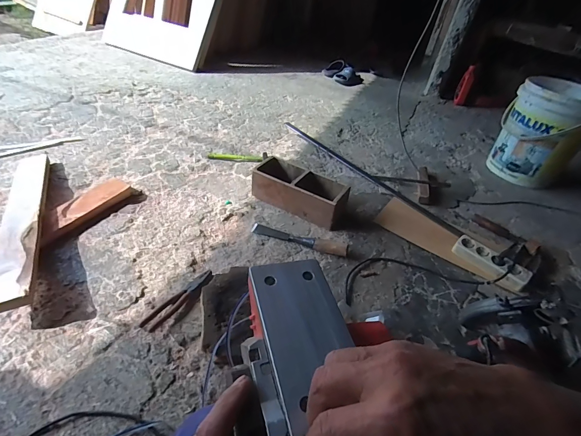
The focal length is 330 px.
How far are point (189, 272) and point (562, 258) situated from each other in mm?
1140

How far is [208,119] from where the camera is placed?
152.8 centimetres

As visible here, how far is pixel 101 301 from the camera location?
0.751 m

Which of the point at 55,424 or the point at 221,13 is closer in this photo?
the point at 55,424

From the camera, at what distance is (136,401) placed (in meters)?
0.587

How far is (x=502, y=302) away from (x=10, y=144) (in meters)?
1.590

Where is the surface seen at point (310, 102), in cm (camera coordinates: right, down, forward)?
(11.1, -64.1, 182.1)

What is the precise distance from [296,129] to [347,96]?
0.654 m

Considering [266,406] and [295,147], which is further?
[295,147]

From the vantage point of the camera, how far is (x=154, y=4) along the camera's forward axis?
2.228 meters

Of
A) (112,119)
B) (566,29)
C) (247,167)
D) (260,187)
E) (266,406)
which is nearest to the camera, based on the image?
(266,406)

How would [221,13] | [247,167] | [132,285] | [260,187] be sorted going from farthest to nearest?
[221,13] > [247,167] > [260,187] > [132,285]

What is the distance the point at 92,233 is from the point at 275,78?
5.071 feet

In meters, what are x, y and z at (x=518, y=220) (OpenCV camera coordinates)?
(0.814, 0.008, 1.168)

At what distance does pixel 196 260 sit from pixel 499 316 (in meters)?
0.707

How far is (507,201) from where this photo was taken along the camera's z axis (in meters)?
1.238

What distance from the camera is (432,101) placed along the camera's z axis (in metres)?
2.030

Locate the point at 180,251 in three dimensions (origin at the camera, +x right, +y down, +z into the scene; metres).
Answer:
(-0.300, 0.092, 0.895)

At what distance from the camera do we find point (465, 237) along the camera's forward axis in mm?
999

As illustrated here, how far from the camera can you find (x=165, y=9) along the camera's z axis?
221.3cm

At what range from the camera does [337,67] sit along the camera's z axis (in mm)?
2210

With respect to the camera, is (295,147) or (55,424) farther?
(295,147)

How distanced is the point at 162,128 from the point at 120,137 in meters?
0.171
